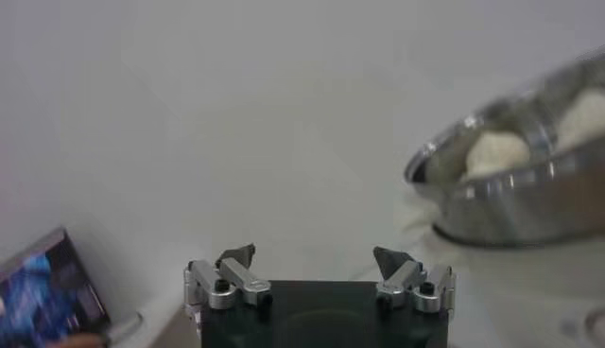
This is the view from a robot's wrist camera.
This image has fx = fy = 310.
point (522, 254) or point (305, 32) nearer to camera
Tell me briefly.
Of the two, point (522, 254) and point (305, 32), the one nearest the camera is point (522, 254).
Check whether the distance from the camera to point (359, 166) exceeds 300 millimetres. Return a boolean.
true
Find out if point (302, 254) is farther than 300 millimetres from the camera
Return a boolean.
true
the depth at point (233, 221)? Tell me briefly.
Along the camera's viewing axis, point (233, 221) is 698 millimetres out.
